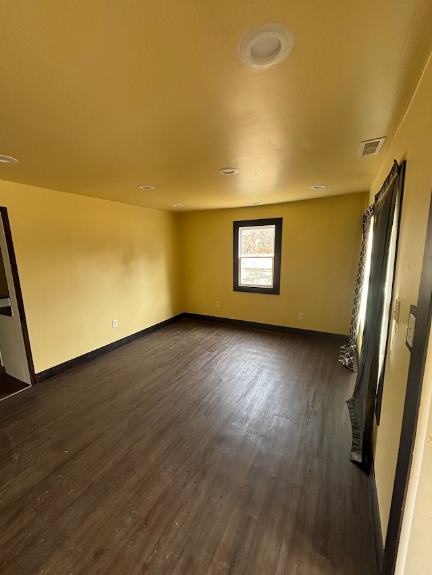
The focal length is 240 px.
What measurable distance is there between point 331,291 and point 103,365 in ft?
12.3

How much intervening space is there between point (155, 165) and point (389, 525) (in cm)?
273

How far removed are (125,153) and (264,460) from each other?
260cm

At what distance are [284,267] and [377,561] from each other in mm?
3574

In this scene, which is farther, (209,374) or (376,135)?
(209,374)

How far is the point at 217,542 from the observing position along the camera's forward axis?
4.25ft

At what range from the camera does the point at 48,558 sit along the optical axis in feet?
4.05

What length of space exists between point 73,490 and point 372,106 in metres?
2.98

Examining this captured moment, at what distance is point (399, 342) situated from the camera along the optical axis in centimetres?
123

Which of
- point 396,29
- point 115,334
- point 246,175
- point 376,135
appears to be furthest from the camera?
point 115,334

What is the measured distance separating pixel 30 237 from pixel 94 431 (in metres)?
2.27

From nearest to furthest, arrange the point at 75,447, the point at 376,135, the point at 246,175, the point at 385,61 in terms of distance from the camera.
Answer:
1. the point at 385,61
2. the point at 376,135
3. the point at 75,447
4. the point at 246,175

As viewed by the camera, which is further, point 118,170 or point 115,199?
point 115,199

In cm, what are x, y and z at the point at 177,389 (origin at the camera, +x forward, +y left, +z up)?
(272, 44, -119)

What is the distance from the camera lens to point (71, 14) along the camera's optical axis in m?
0.74

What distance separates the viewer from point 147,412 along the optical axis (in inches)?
92.1

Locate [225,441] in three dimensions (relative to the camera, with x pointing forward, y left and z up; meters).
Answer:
(1.98, -0.08, -1.30)

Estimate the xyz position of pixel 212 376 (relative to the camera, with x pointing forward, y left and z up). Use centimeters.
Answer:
(300, 5, -114)

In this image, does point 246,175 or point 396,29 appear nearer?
point 396,29

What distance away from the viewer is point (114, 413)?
2.35 meters

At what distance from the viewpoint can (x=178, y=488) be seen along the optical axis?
1595 millimetres

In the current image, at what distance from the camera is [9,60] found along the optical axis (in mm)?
914

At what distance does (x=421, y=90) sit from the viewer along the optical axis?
1.07 m
